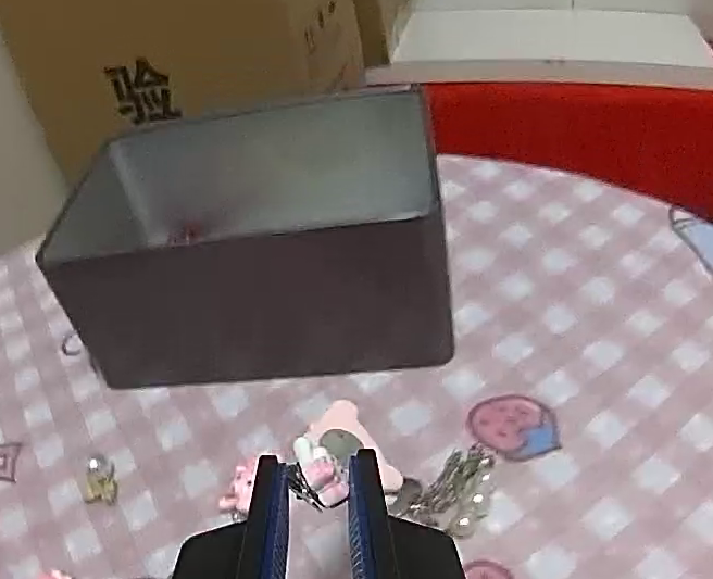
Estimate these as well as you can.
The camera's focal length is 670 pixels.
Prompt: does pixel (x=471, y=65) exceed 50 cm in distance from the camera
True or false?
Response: true

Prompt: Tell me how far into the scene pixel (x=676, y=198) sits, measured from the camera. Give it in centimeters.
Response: approximately 122.9 cm

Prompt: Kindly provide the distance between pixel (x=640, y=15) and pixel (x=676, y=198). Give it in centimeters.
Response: approximately 42.4 cm

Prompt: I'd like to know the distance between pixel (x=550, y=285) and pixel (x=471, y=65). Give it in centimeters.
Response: approximately 103.4 cm

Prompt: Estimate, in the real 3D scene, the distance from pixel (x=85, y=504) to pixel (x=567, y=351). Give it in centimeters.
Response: approximately 18.7 cm

